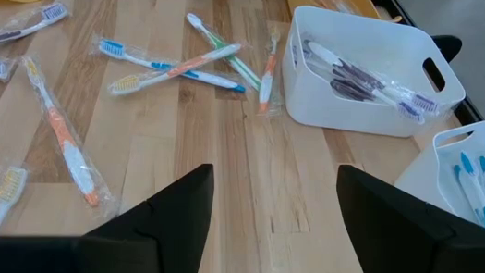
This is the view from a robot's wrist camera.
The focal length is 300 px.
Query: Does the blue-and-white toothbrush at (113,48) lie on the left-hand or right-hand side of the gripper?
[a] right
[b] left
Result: [b]
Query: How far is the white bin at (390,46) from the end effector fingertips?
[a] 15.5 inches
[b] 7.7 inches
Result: [a]
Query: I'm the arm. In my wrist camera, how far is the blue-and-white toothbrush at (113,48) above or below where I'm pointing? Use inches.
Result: up by 0.5 inches
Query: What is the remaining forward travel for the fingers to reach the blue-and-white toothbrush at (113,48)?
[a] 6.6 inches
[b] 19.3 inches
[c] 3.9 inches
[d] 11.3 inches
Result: [d]
